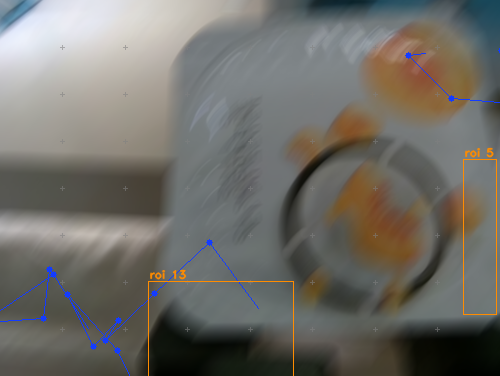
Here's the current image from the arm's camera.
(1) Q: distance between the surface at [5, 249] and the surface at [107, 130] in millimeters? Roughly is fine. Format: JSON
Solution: {"estimate_mm": 494}
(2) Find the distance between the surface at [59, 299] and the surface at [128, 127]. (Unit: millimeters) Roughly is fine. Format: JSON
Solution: {"estimate_mm": 507}
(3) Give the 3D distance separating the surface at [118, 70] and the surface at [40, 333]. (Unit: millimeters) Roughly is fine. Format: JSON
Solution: {"estimate_mm": 575}
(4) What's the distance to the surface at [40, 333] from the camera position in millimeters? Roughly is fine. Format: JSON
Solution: {"estimate_mm": 796}
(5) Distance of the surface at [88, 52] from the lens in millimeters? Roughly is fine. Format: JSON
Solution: {"estimate_mm": 583}
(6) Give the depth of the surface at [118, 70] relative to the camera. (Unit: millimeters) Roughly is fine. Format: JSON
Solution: {"estimate_mm": 535}
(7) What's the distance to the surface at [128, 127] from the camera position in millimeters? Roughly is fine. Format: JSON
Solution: {"estimate_mm": 432}
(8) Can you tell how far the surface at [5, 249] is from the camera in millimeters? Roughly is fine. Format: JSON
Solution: {"estimate_mm": 768}
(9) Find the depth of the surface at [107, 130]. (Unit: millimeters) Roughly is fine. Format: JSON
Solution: {"estimate_mm": 429}
